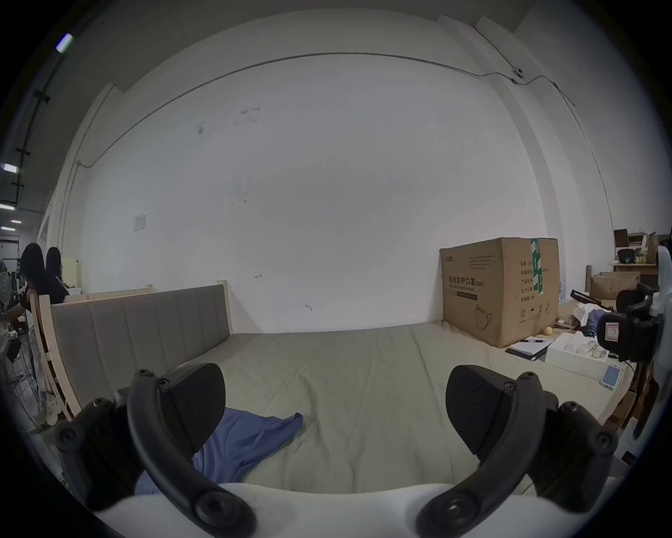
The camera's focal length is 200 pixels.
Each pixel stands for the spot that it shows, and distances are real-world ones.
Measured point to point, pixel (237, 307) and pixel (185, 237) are 2.4 feet apart.
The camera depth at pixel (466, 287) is 3.2 feet.
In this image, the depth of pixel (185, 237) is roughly 4.2 feet.
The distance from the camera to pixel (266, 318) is 4.2 feet.
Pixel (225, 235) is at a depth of 4.2 feet.
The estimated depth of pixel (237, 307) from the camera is 4.2 feet.
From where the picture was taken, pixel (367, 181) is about 4.2 feet away.
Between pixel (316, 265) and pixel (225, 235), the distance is 2.3 feet.
